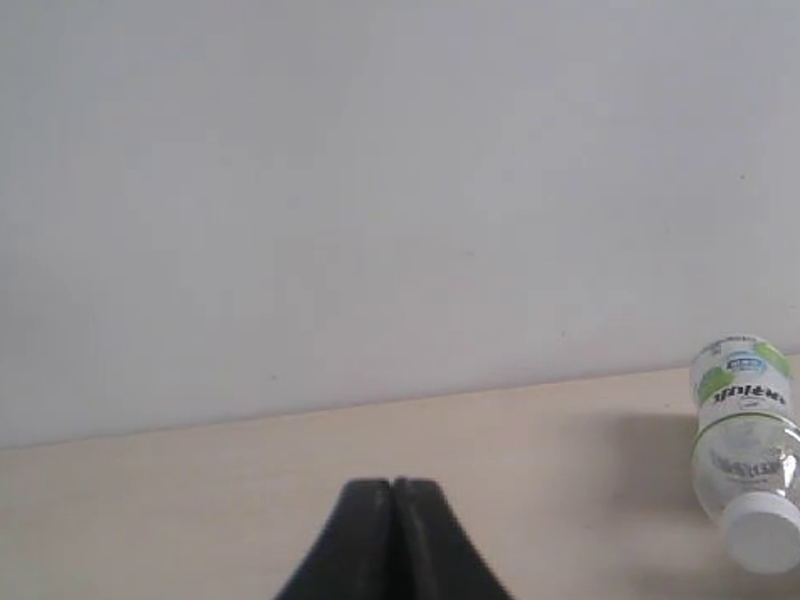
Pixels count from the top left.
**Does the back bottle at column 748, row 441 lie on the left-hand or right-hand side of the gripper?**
right

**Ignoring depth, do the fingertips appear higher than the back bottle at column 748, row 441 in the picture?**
no

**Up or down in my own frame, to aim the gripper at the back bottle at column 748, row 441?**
down

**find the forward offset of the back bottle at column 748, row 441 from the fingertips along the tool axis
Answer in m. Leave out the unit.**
0.307

